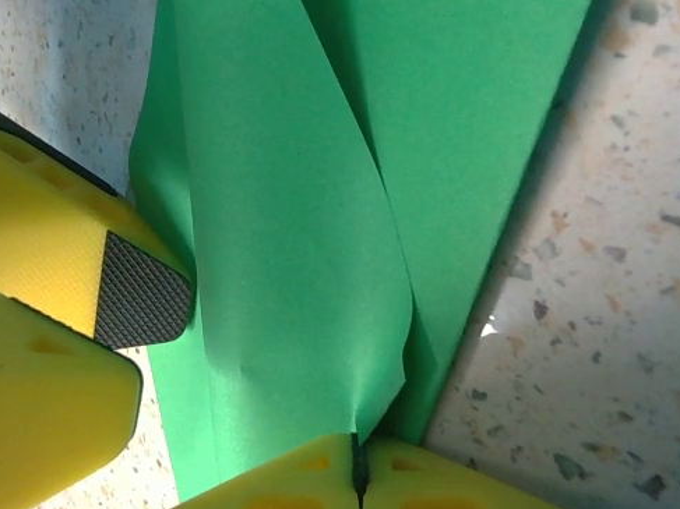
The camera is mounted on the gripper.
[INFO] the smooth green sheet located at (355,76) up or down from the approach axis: Up.
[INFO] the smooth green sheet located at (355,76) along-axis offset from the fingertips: 1.6 cm.
